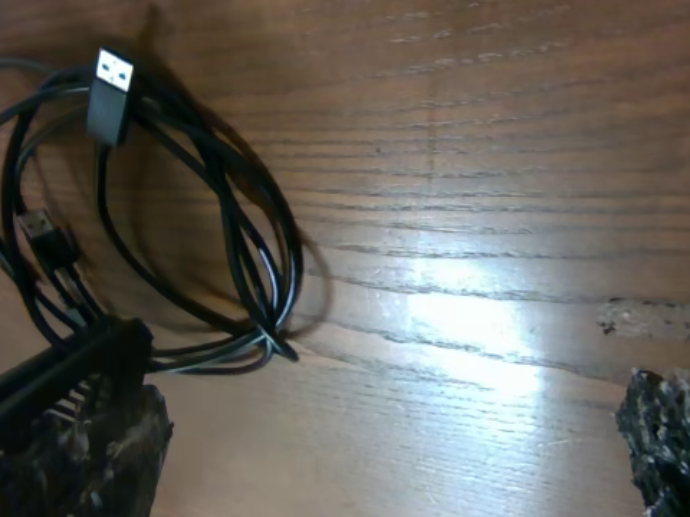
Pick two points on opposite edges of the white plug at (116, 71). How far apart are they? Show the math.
Real span ≈ 1.3 cm
Opposite edges: (98, 62), (130, 79)
Apparent span = √((130 − 98)² + (79 − 62)²) = 36 px
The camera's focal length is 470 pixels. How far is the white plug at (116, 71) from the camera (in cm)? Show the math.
Distance from the camera = focal length × real span ÷ apparent span = 470 × 1.3 ÷ 36 = 17.0 cm
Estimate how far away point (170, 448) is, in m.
0.323
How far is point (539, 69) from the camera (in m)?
0.141
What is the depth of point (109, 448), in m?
0.079
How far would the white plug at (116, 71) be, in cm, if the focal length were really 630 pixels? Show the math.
Distance from the camera = focal length × real span ÷ apparent span = 630 × 1.3 ÷ 36 = 22.8 cm
